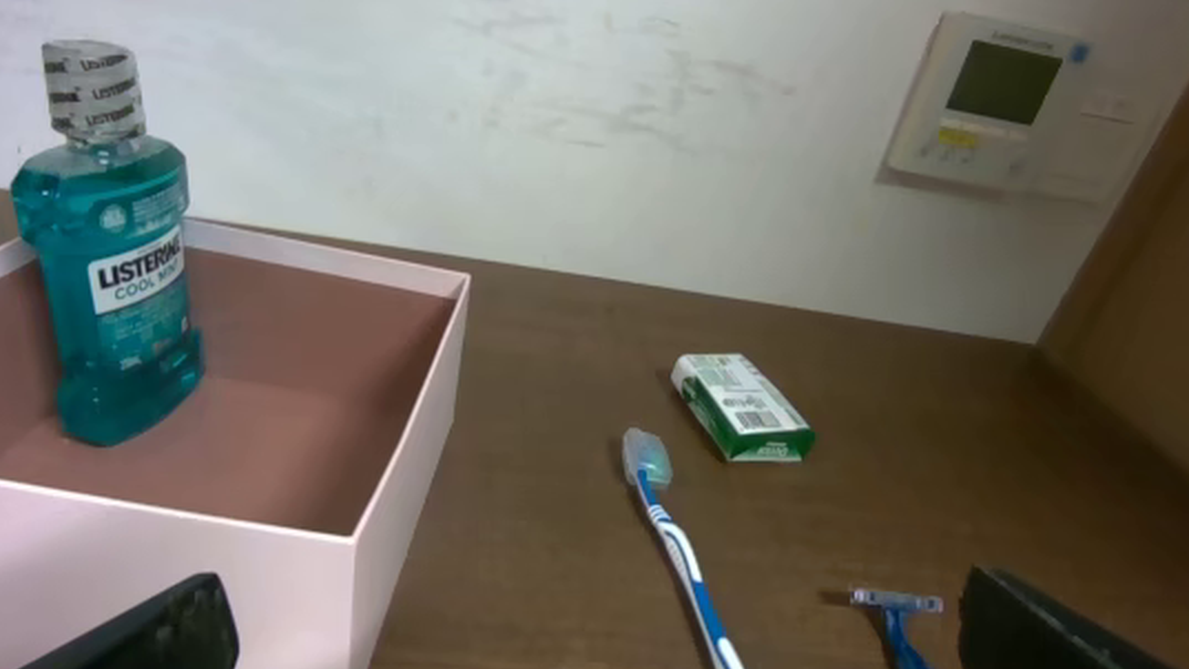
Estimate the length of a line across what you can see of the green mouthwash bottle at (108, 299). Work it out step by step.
Real span: about 17.3 cm
Opposite edges: (86, 42), (121, 439)
Span in the image = sqrt((121 - 86)^2 + (439 - 42)^2) = 399 px
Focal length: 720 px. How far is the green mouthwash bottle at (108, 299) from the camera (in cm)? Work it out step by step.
Distance = focal length * real span / span in the image = 720 * 17.3 / 399 = 31.2 cm
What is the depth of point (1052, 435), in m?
0.553
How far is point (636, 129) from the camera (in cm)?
57.8
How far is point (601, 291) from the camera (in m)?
0.613
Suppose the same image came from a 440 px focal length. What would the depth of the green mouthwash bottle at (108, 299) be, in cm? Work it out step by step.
Distance = focal length * real span / span in the image = 440 * 17.3 / 399 = 19.1 cm
